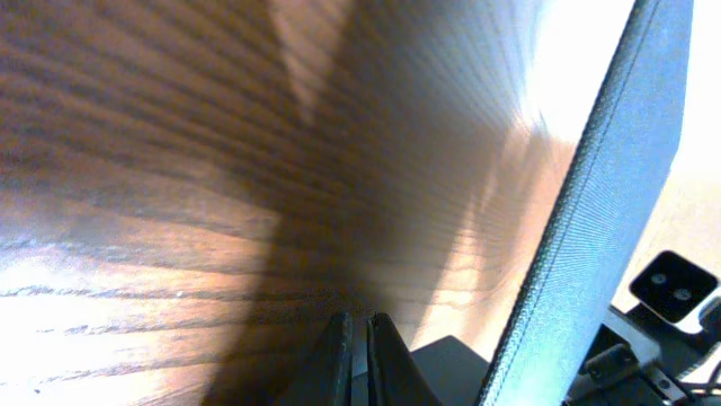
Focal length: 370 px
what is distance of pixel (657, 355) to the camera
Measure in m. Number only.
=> 0.231
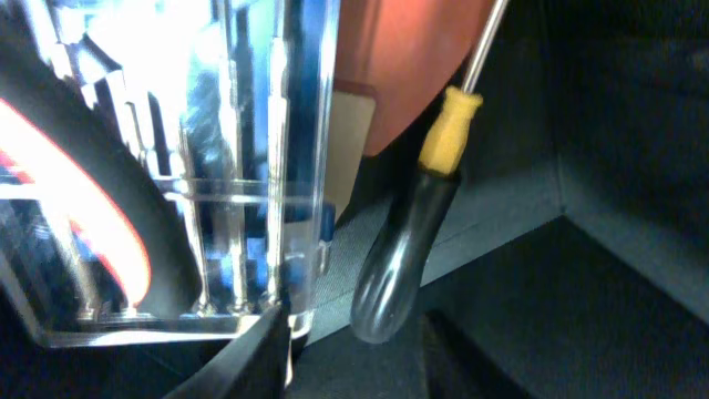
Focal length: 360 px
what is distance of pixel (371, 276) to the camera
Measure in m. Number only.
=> 0.121
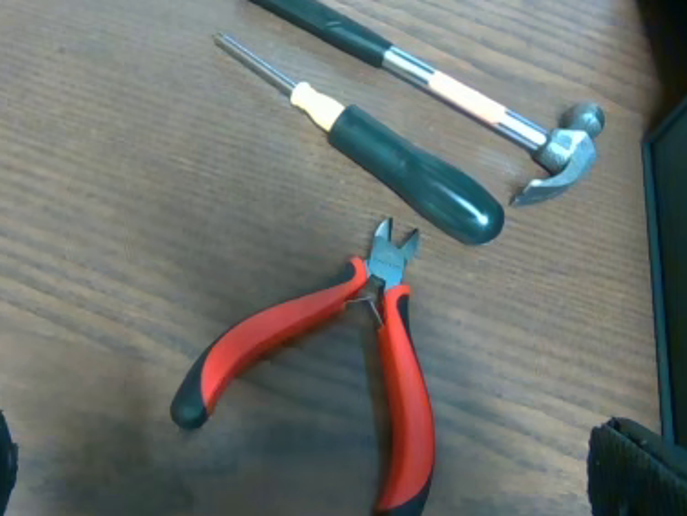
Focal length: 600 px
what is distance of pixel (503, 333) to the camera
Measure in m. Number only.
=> 0.221
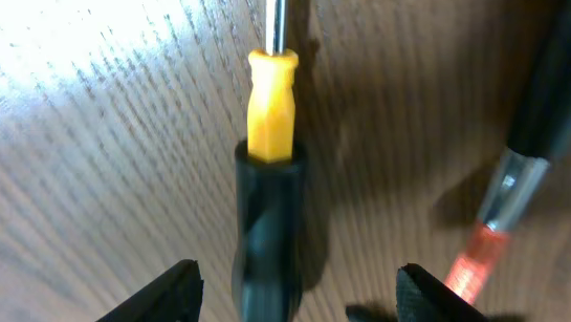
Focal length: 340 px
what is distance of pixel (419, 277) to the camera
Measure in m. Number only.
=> 0.081
